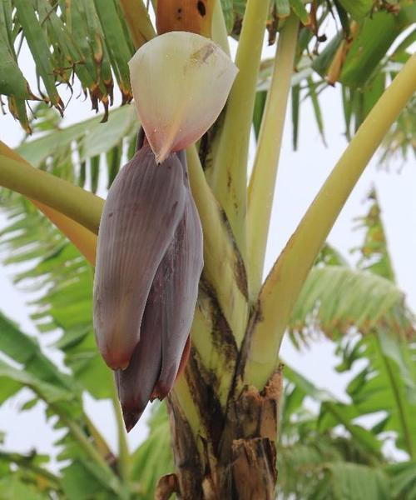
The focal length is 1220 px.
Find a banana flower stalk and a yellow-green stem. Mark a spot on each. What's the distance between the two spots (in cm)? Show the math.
Banana flower stalk: at (157, 222), depth ≈ 138.8 cm
Yellow-green stem: at (269, 152), depth ≈ 208.1 cm
Difference in the image plane ≈ 21.2 cm
Depth difference = 208.1 - 138.8 = 69.3 cm
Straight-line distance = √(difference in the image plane² + depth difference²) = √(21.2² + 69.3²) = 72.5 cm
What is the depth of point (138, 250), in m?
1.353
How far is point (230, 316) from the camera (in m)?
1.842
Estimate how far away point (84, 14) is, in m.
1.817
